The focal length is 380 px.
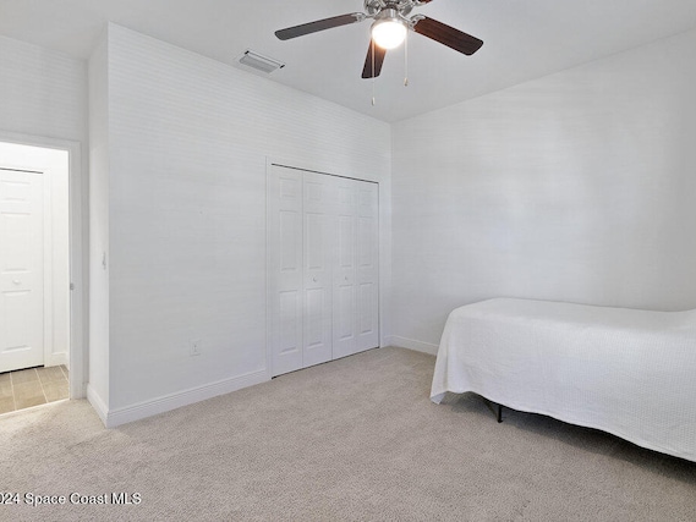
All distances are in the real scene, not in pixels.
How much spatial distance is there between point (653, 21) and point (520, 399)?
271 centimetres

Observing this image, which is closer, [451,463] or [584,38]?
[451,463]

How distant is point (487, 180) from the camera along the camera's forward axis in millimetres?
3750

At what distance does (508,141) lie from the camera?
358cm

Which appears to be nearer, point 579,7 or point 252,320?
point 579,7

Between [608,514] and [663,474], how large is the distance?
0.56 m

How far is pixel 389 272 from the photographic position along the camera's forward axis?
15.3ft

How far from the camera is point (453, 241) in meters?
4.03

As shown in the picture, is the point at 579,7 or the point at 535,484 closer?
the point at 535,484

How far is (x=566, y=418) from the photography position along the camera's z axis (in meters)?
2.21

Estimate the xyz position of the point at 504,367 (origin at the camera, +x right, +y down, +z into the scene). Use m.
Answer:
(1.06, 0.72, 2.49)

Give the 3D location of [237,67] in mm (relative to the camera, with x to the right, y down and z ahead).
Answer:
(-932, -1648, 3253)

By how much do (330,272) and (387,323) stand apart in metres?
1.12

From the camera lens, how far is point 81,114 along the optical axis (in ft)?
10.2

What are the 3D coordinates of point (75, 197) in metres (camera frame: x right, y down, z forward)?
(-2.17, -0.51, 3.10)

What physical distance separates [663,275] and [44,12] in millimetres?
4652

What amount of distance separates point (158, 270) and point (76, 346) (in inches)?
40.7

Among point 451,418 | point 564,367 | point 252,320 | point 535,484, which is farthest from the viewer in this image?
point 252,320

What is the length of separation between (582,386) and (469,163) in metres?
2.48

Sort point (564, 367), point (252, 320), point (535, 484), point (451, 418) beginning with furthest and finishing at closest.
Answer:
point (252, 320) → point (451, 418) → point (564, 367) → point (535, 484)

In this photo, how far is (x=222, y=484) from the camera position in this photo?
77.6 inches

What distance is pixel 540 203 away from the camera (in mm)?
3380

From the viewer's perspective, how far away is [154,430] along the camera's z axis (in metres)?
2.57
